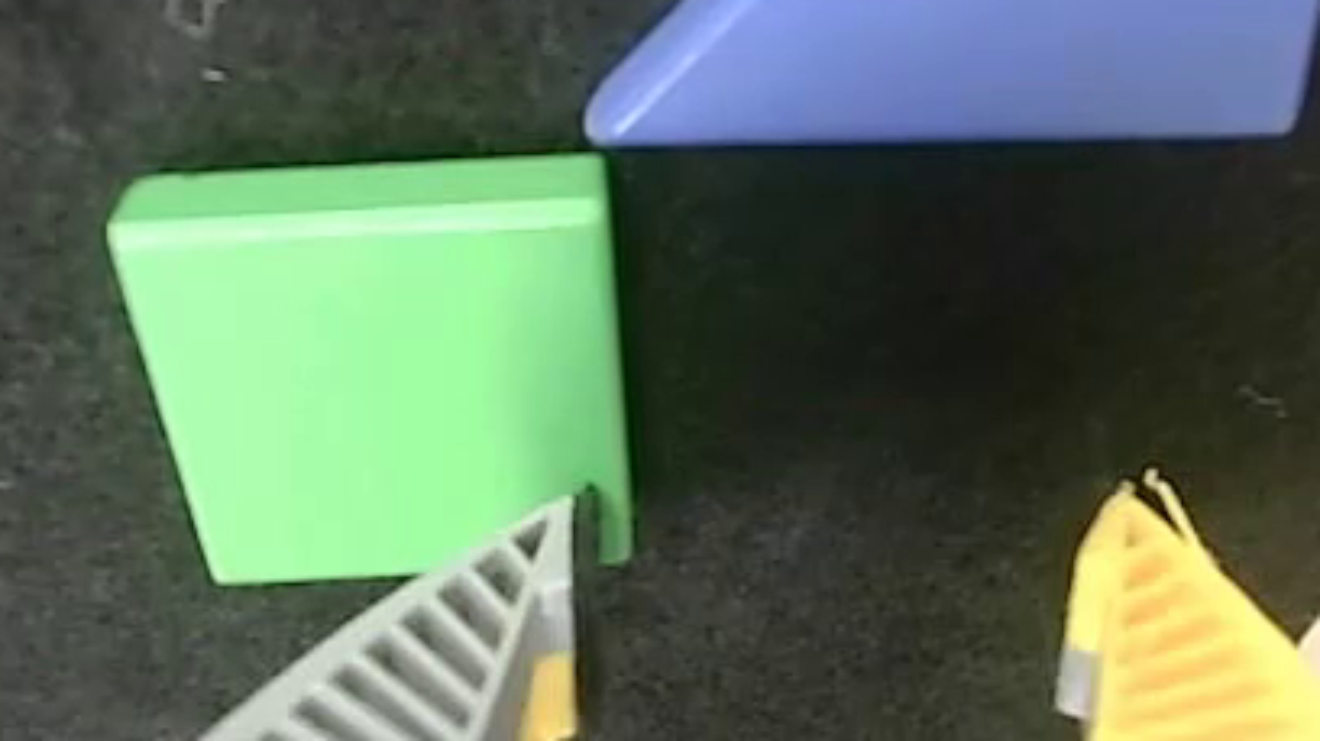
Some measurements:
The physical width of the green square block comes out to 3.5cm.
